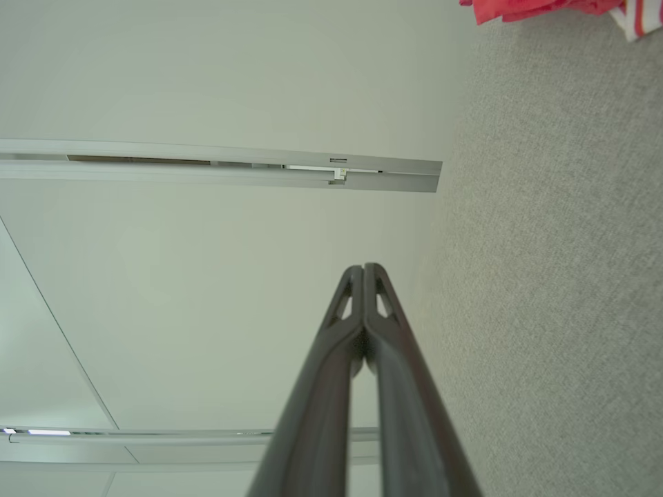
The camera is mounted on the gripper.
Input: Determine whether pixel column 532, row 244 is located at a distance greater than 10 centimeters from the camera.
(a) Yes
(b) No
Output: a
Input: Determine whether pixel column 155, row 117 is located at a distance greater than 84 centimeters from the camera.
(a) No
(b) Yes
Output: a
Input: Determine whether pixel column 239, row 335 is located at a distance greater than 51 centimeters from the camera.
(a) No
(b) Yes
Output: b
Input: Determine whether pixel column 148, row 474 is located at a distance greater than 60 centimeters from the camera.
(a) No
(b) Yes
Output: b
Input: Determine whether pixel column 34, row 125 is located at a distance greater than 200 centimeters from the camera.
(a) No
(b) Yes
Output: a
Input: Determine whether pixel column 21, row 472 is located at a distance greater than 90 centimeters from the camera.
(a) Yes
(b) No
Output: a
